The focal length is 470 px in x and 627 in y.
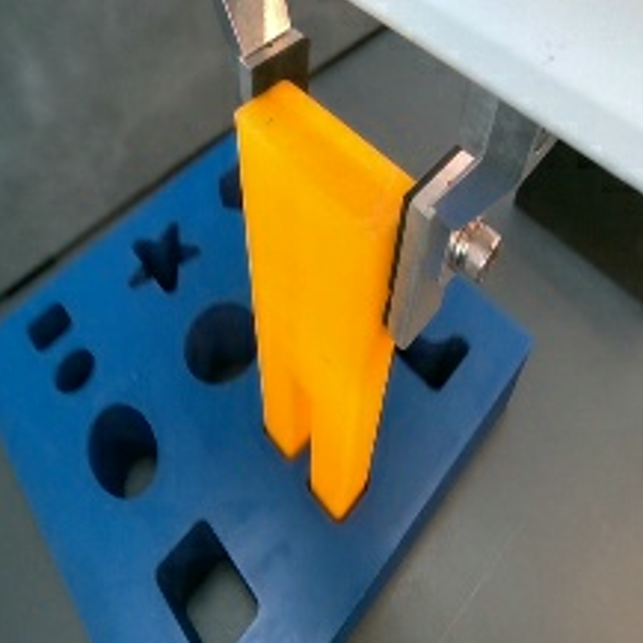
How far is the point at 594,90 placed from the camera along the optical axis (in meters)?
0.064

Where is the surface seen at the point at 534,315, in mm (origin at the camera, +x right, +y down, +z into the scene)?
(145, -3, 320)

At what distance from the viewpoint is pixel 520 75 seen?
70mm

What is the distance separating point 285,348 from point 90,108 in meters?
0.291

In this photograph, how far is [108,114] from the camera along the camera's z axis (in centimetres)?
36.8

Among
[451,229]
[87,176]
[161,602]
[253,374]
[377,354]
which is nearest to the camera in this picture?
[451,229]

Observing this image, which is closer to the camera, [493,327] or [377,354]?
[377,354]

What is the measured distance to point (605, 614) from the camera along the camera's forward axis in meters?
0.233

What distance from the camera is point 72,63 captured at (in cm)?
35.5

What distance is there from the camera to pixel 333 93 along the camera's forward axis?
445 mm

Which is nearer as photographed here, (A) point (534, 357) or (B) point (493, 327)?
(B) point (493, 327)

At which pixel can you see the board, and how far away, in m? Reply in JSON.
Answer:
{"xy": [87, 463], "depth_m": 0.226}

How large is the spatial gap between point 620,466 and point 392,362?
0.145 metres

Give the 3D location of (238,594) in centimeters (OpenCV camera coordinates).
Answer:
(-4.4, 10.9, 24.2)

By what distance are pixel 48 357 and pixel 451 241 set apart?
0.781 feet

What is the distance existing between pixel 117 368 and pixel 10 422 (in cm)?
5.7

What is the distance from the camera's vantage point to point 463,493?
0.868 ft

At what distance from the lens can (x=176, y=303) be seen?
27.1 centimetres
